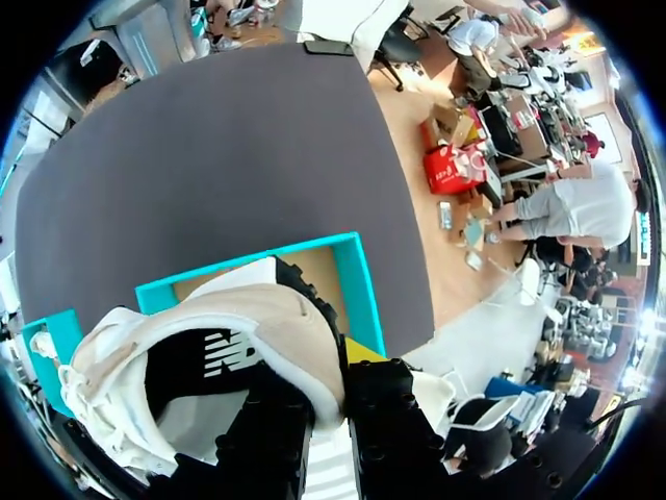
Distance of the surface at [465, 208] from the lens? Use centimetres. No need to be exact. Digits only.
141
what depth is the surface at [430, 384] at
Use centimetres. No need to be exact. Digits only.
86
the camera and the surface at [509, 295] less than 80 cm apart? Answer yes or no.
No
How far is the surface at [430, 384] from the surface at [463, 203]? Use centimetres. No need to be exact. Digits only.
132
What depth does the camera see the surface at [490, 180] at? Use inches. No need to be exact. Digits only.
51
